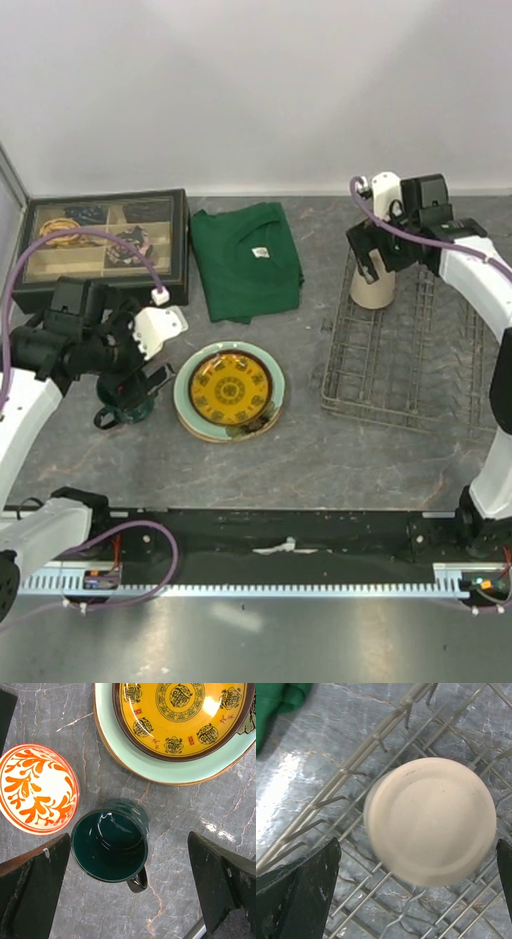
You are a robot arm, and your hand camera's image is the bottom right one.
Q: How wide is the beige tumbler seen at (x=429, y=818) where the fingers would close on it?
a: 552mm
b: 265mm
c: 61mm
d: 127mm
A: c
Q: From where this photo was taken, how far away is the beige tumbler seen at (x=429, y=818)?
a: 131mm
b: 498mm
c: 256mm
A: a
